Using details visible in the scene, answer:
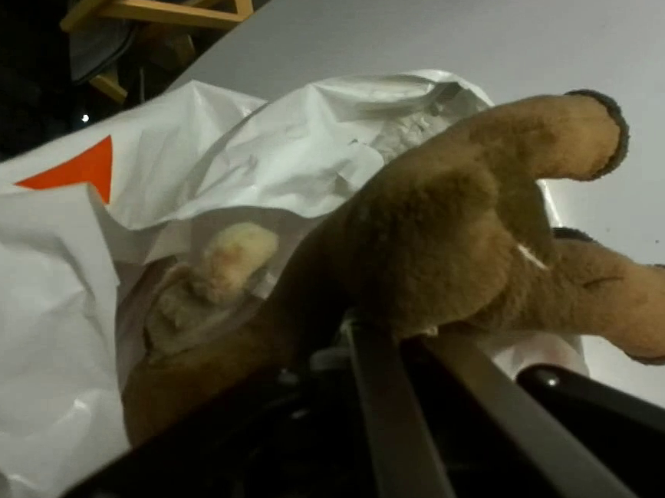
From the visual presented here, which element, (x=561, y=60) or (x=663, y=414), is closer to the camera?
(x=663, y=414)

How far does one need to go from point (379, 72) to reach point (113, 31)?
161.4 cm

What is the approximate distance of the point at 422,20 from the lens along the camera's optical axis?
1.042ft

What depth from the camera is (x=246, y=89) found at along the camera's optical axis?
0.38 meters

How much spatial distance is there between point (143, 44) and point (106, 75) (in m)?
0.16

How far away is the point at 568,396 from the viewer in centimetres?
11.9

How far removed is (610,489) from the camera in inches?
3.21

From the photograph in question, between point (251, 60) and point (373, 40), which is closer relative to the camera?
point (373, 40)

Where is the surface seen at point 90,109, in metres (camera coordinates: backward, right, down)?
(-2.034, -0.902, -0.524)

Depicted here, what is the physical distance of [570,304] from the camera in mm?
125

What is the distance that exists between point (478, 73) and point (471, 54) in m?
0.01

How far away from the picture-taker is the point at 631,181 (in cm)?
24.0

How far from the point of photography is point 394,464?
0.281ft

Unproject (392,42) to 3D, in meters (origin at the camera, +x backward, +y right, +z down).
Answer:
(-0.326, 0.033, -0.117)

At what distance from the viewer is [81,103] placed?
6.705ft

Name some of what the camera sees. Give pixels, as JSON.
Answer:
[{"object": "bag", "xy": [28, 350]}, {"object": "brown plush animal toy", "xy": [435, 244]}]

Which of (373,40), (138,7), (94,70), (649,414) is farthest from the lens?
(94,70)
